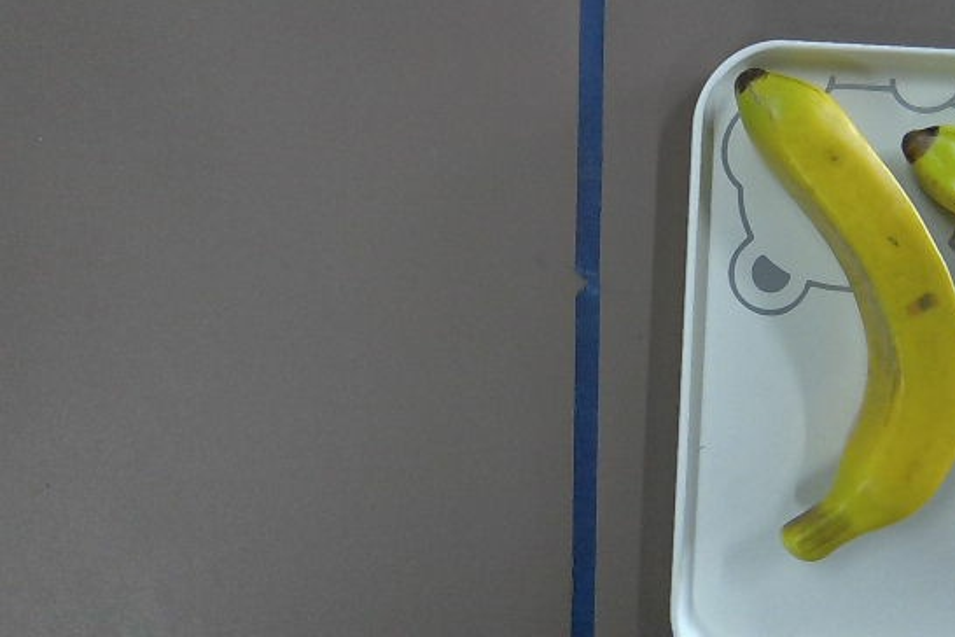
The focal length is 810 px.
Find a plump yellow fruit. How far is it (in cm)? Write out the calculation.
Position in the image: (912, 426)
Endpoints: (841, 108), (885, 526)
Span in pixels = √((885 - 841)² + (526 - 108)²) = 420 px
True span ≈ 16.6 cm
Distance from the camera = focal length × true span / span in pixels = 810 × 16.6 / 420 = 32.0 cm
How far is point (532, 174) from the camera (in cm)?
32.8
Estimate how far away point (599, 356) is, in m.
0.34
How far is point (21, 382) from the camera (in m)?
0.32
